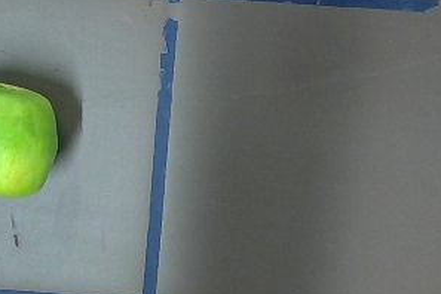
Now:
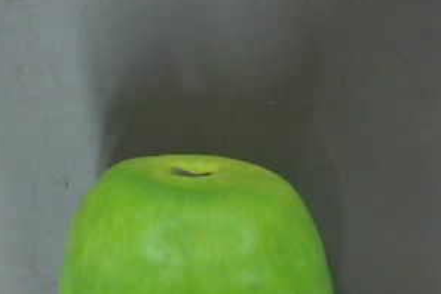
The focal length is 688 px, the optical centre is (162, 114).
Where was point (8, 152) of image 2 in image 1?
out of view
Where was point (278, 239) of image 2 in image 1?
[31, 114]
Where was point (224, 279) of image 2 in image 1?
[3, 122]
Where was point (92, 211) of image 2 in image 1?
out of view
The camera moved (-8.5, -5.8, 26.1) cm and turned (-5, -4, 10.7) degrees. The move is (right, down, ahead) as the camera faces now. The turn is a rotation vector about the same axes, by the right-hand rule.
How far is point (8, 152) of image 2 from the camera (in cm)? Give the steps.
In image 1: out of view, so can't triangulate
Depth by eye ≈ 23.8 cm
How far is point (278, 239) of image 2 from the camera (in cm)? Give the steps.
In image 1: (31, 114)
Lens distortion: small
Without the rotation = (31, 114) rotated by (5, 4, -10.7) degrees = (76, 74)
Disparity in x = 76 − 278 = -202 px
Pixels from centre = 76 − 162 = -86 px
Depth = (focal length × move right − pixels from centre × move ahead) / disparity = (688 × (-8.5) − (-86) × 26.1) / (-202) = (-5848 − (-2244.6)) / (-202) = -3603.4 / (-202) = 17.8 cm
